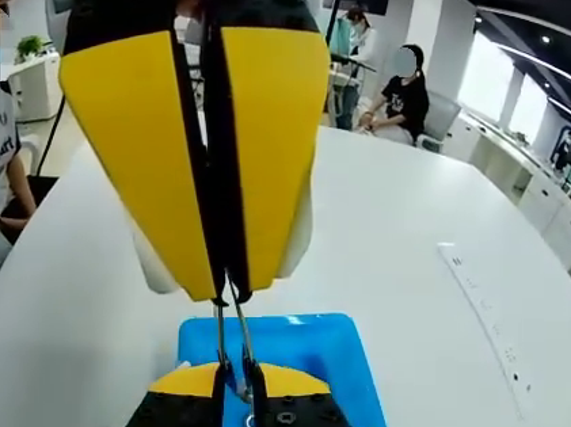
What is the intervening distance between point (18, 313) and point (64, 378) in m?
0.085

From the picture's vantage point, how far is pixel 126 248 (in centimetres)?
26.1

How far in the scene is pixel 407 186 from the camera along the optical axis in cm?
55.0

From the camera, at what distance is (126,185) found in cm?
4.4

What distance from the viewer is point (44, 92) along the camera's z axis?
2041 millimetres

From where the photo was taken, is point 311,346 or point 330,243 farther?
point 330,243

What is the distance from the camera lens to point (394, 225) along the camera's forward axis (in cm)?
41.6

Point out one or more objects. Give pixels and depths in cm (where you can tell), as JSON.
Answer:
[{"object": "tweezers", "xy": [244, 327]}, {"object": "container", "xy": [335, 359], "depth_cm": 19.5}]

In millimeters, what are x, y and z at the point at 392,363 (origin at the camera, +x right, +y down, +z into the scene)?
(104, 134, 226)

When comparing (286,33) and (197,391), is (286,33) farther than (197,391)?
No

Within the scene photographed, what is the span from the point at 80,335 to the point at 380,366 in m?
0.261

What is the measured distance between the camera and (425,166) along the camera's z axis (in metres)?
0.697

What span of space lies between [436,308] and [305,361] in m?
0.186

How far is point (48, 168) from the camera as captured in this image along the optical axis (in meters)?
1.513

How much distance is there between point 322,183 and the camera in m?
0.465

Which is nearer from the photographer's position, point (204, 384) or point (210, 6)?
point (210, 6)

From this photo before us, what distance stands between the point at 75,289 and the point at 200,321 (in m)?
0.144

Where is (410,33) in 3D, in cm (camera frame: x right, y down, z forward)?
(193.1, -265.6, 333.4)
